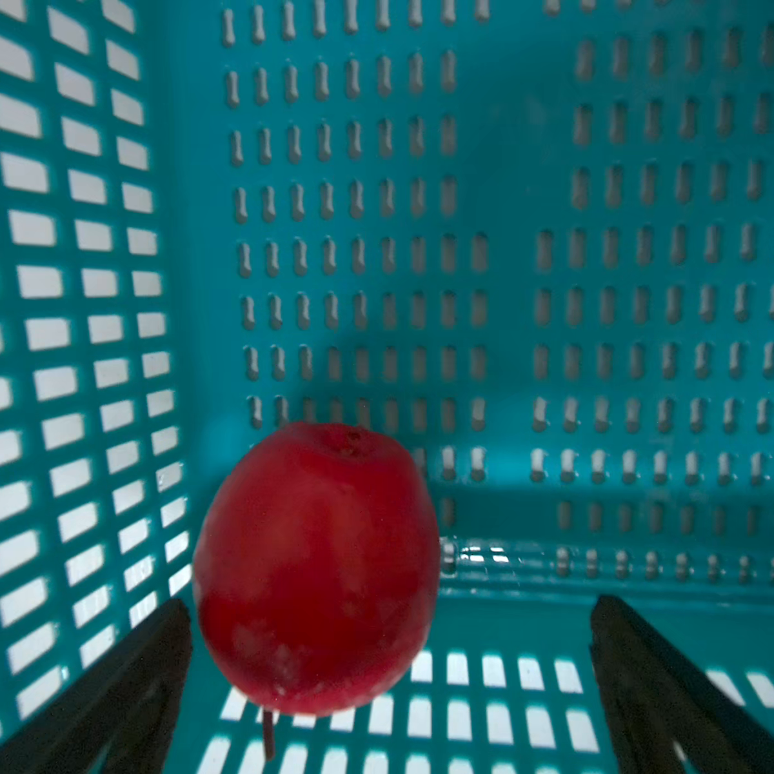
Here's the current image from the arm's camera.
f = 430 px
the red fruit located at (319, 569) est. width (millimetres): 56
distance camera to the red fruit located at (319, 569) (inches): 3.4
